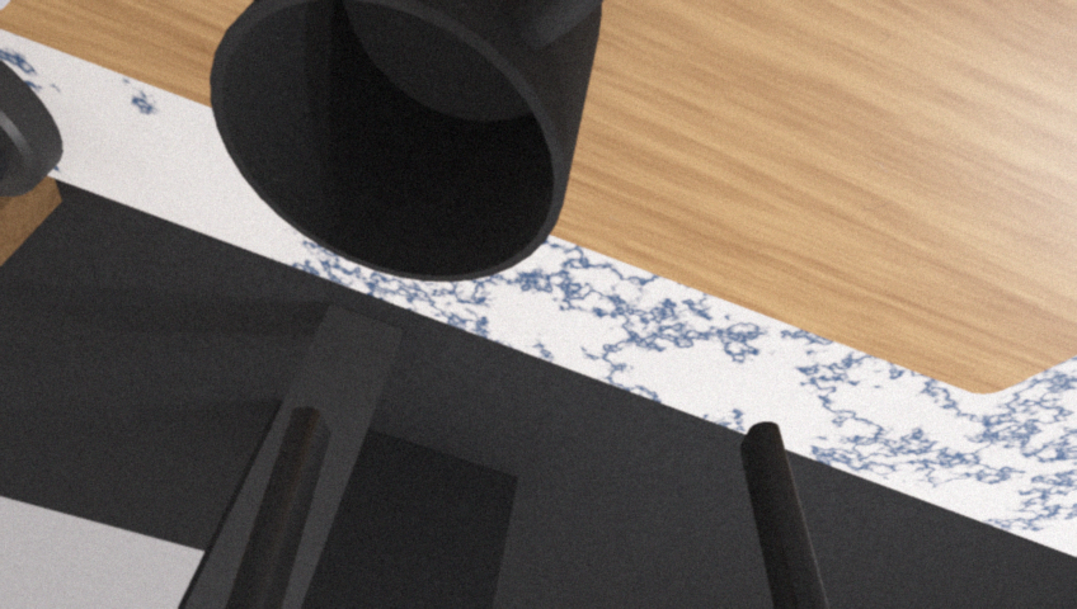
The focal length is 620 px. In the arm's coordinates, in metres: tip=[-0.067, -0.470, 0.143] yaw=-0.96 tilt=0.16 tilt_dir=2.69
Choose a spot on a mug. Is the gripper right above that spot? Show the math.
Mug: at (409, 124)
Going straight down, the gripper lands at: (604, 68)
Offset right in the image ≈ -0.068 m
Offset up in the image ≈ -0.021 m
Image right, in the arm's axes = (cos(yaw), sin(yaw)) = (cos(-0.96), sin(-0.96)) = (0.574, -0.819)
Image up, in the arm's axes = (-sin(yaw), cos(yaw)) = (0.819, 0.574)
Move = offset right * image right + offset up * image up = -0.068 * (0.574, -0.819) + (-0.021) * (0.819, 0.574) = (-0.056, 0.044) m
Goal = tip + move = (-0.067, -0.470) + (-0.056, 0.044) = (-0.123, -0.426) m
Length of the move = sqrt((-0.056)^2 + 0.044^2) = 0.071 m
Lined up (within 0.02 m)? 0.071 >= 0.02, so no
